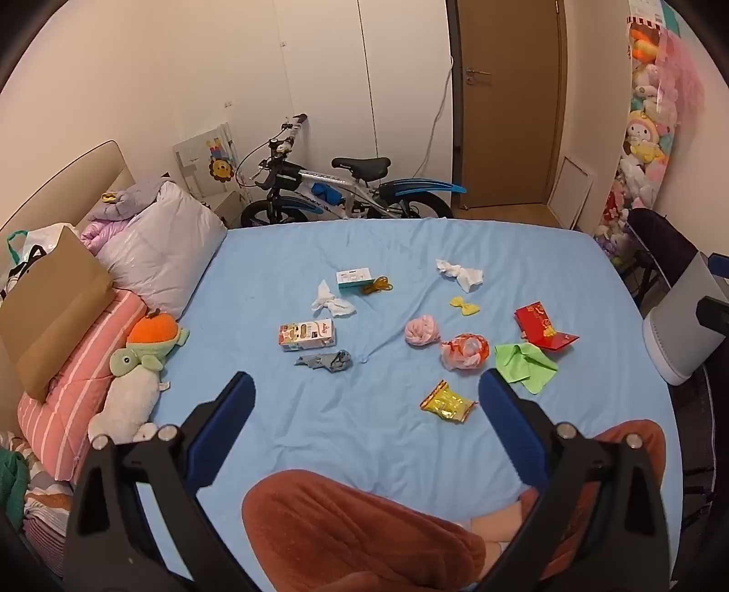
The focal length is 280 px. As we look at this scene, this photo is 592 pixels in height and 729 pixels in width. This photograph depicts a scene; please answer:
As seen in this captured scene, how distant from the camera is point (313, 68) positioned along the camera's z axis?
975 mm

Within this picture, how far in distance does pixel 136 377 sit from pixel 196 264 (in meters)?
0.420

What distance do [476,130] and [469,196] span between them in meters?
0.475

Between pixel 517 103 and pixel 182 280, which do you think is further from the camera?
pixel 517 103

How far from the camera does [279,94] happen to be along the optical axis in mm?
1079

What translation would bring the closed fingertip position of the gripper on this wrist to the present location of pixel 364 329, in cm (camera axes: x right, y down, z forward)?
(-0.4, 3.8, 47.9)

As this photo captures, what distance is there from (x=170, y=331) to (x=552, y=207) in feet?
7.937

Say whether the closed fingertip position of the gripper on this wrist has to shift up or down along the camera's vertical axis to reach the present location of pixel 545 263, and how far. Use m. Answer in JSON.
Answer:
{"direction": "up", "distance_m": 0.130}

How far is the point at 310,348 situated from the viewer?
0.588m

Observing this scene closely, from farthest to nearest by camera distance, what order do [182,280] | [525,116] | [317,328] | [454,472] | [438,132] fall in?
[525,116]
[438,132]
[182,280]
[317,328]
[454,472]

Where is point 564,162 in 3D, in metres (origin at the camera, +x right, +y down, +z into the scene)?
(1.445, -0.974, 1.487)

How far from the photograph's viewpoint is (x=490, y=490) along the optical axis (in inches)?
13.67

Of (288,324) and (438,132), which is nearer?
(288,324)

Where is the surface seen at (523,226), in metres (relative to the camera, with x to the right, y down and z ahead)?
(0.534, -0.238, 0.824)

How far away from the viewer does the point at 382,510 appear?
0.272 m

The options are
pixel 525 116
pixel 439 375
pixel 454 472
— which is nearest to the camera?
pixel 454 472

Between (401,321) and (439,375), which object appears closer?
(439,375)

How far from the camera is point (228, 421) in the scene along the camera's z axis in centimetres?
8.8

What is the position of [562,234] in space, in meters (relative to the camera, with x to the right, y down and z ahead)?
(0.684, -0.214, 0.781)

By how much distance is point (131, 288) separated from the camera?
58.3cm

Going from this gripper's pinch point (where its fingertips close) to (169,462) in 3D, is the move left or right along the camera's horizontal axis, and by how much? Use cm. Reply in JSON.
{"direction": "left", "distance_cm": 5.6}

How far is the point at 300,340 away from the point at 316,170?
1136 millimetres

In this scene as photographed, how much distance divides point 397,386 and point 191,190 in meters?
1.715

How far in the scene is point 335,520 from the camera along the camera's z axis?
0.231 meters

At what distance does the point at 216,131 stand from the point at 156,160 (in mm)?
401

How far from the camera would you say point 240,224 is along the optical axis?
1.490m

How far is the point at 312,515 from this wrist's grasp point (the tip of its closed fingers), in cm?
23.2
